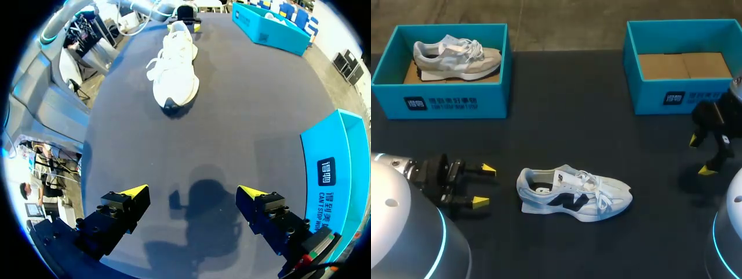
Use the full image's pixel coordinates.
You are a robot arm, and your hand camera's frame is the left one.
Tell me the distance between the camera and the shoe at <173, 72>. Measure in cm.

The shoe at <173, 72> sits about 21.2 centimetres away.

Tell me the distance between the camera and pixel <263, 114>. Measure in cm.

Pixel <263, 114> sits about 24.6 centimetres away.

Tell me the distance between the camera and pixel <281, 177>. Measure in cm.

Pixel <281, 177> sits about 20.4 centimetres away.

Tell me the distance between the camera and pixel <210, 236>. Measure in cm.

Pixel <210, 236> sits about 19.1 centimetres away.

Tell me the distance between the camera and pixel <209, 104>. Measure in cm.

Pixel <209, 104> sits about 26.7 centimetres away.

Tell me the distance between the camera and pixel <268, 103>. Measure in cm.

Pixel <268, 103> sits about 25.2 centimetres away.

